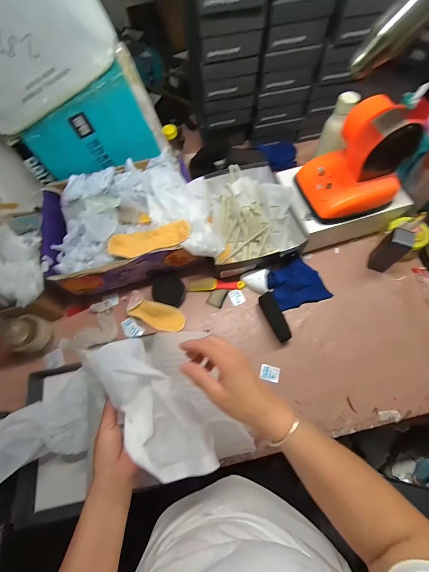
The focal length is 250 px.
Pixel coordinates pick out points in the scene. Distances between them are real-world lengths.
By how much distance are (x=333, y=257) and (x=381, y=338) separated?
0.251 metres

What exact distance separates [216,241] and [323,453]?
0.452 meters

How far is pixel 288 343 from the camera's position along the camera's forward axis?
0.635 meters

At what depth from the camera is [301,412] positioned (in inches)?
22.72

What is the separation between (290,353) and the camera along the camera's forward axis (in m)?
0.626

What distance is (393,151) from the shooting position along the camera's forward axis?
1.784 feet

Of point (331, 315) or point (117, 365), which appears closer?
point (117, 365)

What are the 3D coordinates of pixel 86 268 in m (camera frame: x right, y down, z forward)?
(-0.318, -0.045, 0.618)

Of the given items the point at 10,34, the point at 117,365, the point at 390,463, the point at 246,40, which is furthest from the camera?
the point at 390,463

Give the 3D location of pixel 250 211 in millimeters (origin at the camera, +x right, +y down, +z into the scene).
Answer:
(109, -227, 758)

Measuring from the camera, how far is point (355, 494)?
278mm

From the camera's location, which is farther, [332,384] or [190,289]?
[190,289]

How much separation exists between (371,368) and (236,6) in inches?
35.45

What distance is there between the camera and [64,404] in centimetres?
55.9

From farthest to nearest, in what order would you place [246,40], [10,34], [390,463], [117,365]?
[390,463]
[246,40]
[10,34]
[117,365]

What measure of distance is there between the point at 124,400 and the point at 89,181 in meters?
0.592

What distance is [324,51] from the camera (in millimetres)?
676

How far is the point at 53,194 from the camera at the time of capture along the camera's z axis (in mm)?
710

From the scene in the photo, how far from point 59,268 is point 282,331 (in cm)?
57.5

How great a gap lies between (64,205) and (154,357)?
1.621ft

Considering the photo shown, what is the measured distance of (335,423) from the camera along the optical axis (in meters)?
0.566

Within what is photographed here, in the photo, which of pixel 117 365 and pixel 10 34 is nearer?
pixel 117 365

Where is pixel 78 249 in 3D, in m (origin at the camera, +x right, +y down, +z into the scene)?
(-0.349, -0.094, 0.639)
